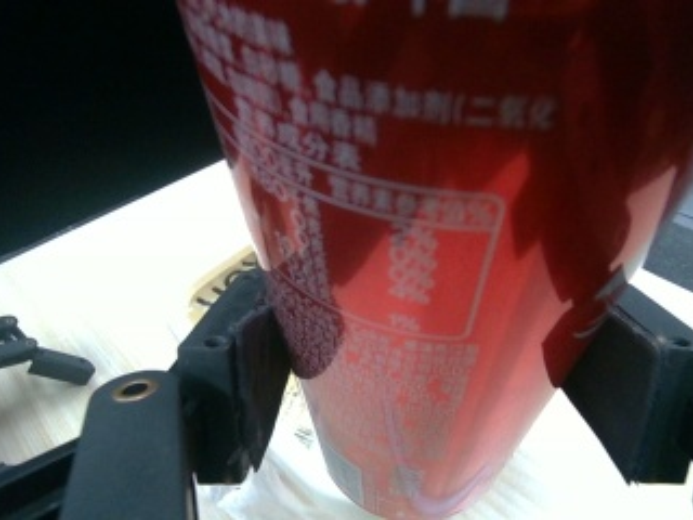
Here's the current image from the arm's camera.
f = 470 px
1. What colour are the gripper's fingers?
The gripper's fingers are black.
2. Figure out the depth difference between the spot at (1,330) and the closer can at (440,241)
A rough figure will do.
301 mm.
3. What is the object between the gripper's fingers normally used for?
Holding a drink
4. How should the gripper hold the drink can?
Grip it firmly enough that it doesn't slip, but gently enough not to dent its thin sides.
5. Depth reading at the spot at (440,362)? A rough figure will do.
62 mm.
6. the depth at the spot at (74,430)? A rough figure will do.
352 mm.
